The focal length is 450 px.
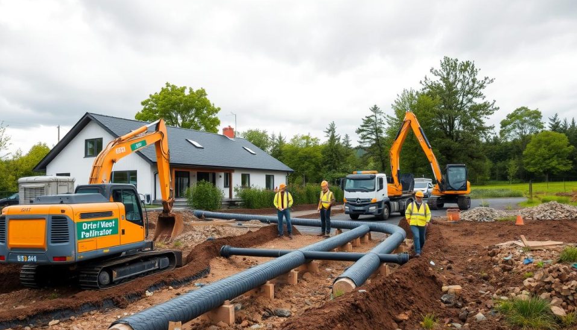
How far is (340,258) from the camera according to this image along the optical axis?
964cm

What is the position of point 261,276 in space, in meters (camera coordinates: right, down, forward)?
(-0.46, 1.87, 7.55)

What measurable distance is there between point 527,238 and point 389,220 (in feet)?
30.5

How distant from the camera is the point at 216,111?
56.0 meters

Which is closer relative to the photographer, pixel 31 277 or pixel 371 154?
pixel 31 277

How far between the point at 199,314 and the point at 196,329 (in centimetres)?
60

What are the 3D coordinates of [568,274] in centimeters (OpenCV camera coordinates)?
(416, 162, 664)

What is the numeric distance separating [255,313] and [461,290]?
3632mm

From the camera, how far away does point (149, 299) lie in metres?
7.93

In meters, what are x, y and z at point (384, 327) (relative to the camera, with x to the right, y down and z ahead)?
(1.26, 2.12, 5.85)

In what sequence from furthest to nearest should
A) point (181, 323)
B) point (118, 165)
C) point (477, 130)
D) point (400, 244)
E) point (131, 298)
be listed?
point (477, 130), point (118, 165), point (400, 244), point (131, 298), point (181, 323)

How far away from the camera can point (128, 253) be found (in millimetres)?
9596

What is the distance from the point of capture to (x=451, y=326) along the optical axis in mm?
6142

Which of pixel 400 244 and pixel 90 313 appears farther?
pixel 400 244

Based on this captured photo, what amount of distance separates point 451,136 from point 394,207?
3432cm

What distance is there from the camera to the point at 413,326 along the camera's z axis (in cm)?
613

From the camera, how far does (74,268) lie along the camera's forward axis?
329 inches

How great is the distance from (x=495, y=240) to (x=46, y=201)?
39.8 ft

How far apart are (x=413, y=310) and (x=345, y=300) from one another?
142 centimetres

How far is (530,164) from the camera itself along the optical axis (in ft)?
259

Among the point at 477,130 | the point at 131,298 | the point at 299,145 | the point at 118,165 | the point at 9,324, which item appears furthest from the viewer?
the point at 299,145

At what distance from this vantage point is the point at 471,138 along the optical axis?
50556mm

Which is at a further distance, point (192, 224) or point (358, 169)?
point (358, 169)
